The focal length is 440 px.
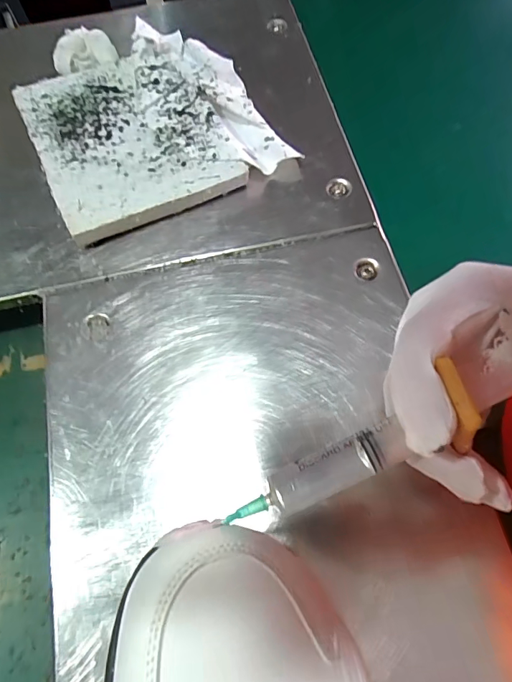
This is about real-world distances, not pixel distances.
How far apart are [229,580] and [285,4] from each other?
474mm

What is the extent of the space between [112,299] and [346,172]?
19.2cm

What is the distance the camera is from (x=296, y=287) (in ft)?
0.96

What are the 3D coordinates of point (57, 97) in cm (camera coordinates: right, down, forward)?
(-15.3, -18.7, 35.2)

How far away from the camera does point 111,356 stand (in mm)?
280

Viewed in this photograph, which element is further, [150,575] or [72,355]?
[72,355]

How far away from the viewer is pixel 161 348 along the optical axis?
0.919ft

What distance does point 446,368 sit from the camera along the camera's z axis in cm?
14.9

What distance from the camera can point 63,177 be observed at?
0.32m

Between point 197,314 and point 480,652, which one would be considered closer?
point 197,314

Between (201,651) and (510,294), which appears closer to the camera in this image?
(201,651)

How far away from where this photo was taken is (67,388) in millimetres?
275

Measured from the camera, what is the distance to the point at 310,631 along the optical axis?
0.16 m

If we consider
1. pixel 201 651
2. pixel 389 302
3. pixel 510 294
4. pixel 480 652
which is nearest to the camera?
pixel 201 651

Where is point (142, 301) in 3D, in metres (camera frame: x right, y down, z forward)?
(-0.074, -0.026, 0.293)

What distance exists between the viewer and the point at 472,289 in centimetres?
17.8

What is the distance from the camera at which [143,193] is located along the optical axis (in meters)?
0.31

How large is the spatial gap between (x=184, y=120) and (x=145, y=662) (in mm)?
329

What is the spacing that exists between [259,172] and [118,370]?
0.17 metres

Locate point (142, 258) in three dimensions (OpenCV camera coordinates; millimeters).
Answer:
(-78, -56, 308)

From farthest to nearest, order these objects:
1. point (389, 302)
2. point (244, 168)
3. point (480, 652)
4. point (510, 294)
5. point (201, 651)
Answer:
1. point (480, 652)
2. point (244, 168)
3. point (389, 302)
4. point (510, 294)
5. point (201, 651)

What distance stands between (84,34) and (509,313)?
16.13 inches

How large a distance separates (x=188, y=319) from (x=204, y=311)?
0.037ft
